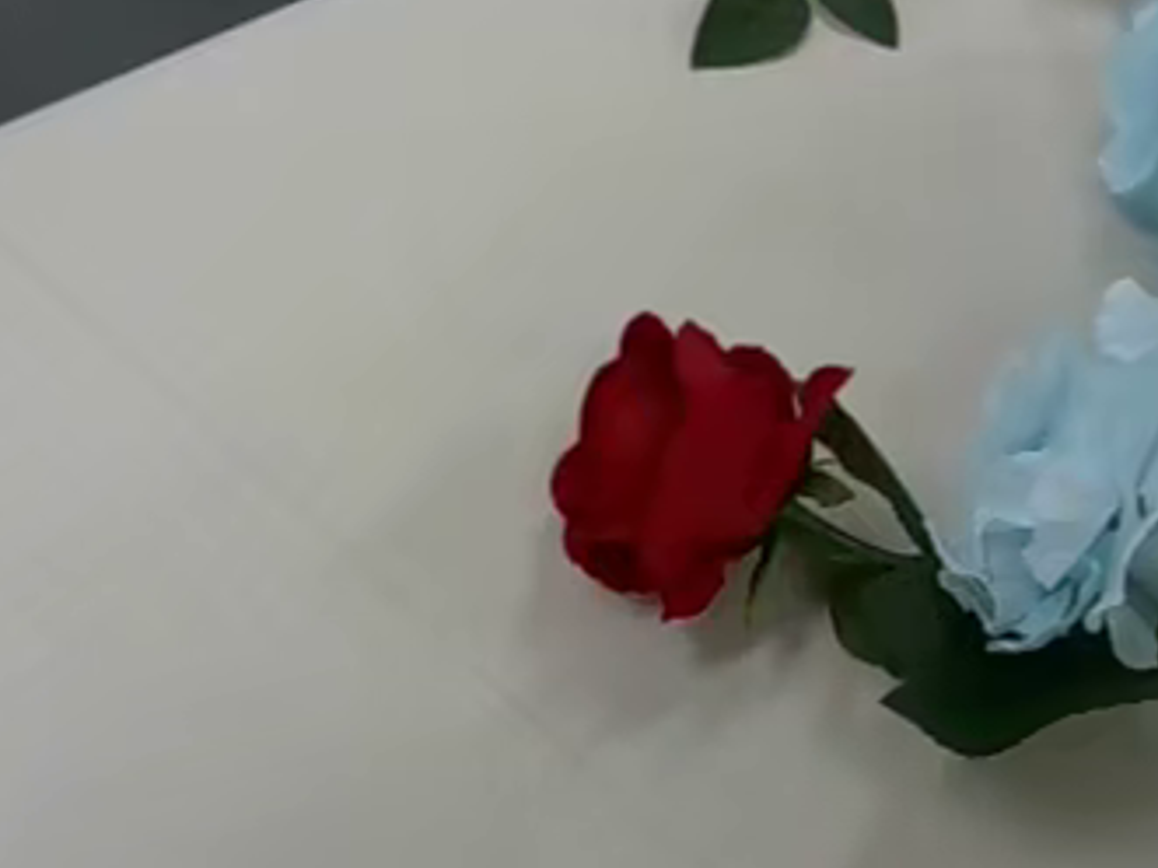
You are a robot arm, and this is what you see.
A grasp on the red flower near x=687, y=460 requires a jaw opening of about 6.4 cm.
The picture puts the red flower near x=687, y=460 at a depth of 36.8 cm.
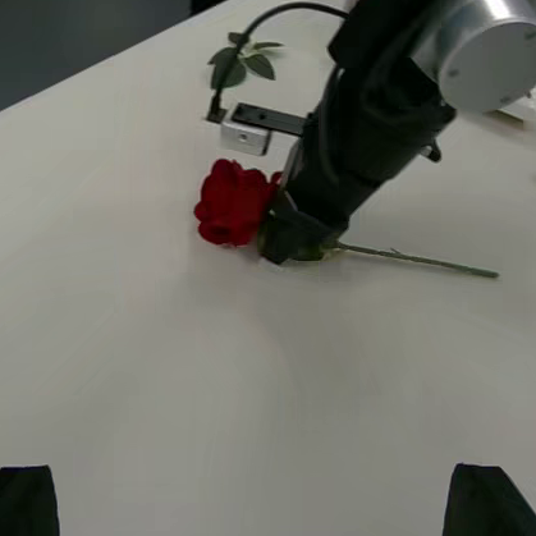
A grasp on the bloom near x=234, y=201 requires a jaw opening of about 6.5 cm.
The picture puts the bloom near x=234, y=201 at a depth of 44.3 cm.
